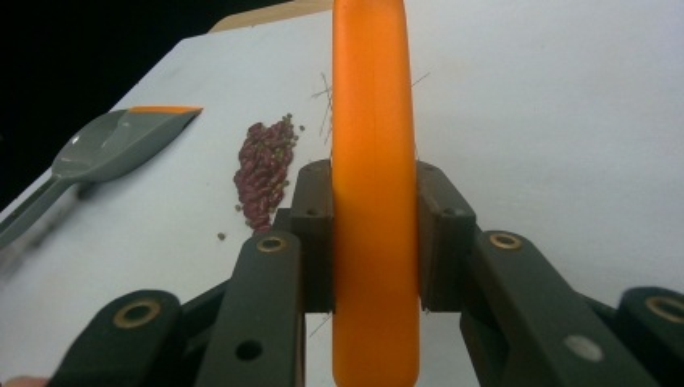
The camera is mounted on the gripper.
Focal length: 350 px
distance from camera to the point at column 549, row 102 in centimetres? Digits only.
=> 22
Could you estimate how far the beans at column 265, row 173 is from the camera in centimetres? Digits only.
=> 30
How far is the point at column 499, row 74 from me, looking through this camera in centimetres? Digits only.
=> 26
Say the depth of the point at column 229, row 273. Use centimetres. Digits only.
=> 24
Estimate the real-world distance between the beans at column 265, row 173 and the point at column 437, row 286. Use centimetres. Digits only.
=> 24
